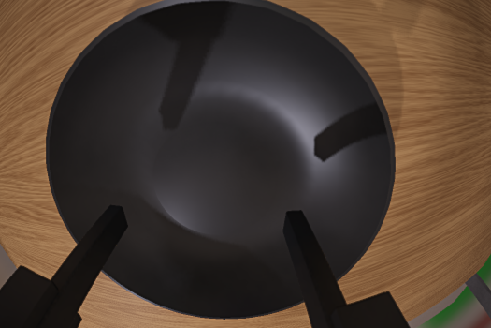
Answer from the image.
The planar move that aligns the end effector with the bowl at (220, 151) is 0.8 centimetres right and 2.3 centimetres up.
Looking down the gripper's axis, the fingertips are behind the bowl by 3.1 centimetres.
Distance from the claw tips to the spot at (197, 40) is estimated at 7.9 centimetres.
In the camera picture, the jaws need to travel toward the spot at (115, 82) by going up.
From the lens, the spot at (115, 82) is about 8.4 centimetres away.
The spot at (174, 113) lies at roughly 10.6 centimetres from the camera.
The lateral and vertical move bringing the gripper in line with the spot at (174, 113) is 1.7 centimetres left and 4.4 centimetres up.
